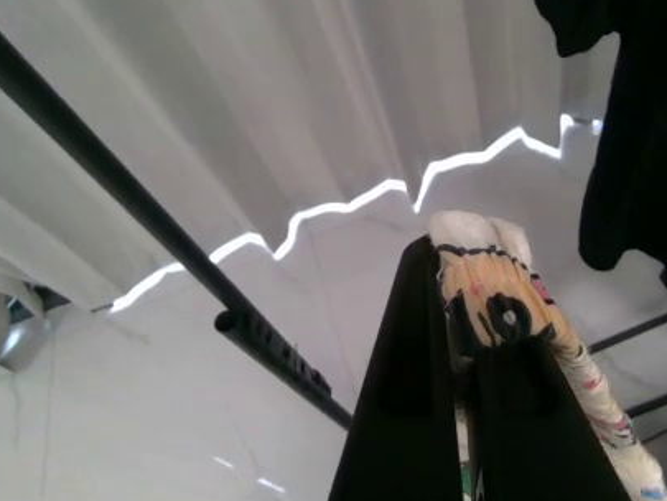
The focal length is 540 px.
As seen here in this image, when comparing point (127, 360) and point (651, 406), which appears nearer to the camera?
point (651, 406)

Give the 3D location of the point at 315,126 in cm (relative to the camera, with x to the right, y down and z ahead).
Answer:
(-3.8, -30.3, 133.7)

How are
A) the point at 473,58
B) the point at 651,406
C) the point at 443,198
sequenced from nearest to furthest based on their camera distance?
1. the point at 651,406
2. the point at 473,58
3. the point at 443,198

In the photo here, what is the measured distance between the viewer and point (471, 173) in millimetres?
1502

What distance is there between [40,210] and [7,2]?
0.502 metres

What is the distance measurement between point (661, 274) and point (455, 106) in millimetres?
654

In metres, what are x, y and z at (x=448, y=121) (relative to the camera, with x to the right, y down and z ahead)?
(0.311, -0.344, 1.413)

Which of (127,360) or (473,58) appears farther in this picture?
(127,360)

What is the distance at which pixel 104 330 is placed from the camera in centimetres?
158.7

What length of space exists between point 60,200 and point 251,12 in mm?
646

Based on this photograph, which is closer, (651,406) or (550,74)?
(651,406)

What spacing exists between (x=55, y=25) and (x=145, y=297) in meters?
0.801

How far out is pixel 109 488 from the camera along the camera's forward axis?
4.345 feet

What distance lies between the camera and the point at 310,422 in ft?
4.135

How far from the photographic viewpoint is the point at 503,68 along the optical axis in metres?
1.311

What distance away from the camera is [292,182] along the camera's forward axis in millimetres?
1496

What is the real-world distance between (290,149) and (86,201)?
507mm

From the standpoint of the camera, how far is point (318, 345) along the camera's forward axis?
1376 millimetres

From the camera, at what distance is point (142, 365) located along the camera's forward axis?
149.0 centimetres

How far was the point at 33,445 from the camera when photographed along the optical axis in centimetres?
145.6

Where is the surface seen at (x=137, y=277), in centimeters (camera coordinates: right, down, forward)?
(-55.3, 8.0, 161.6)

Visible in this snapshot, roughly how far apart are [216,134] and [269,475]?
78.8cm

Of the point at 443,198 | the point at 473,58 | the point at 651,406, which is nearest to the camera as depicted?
the point at 651,406
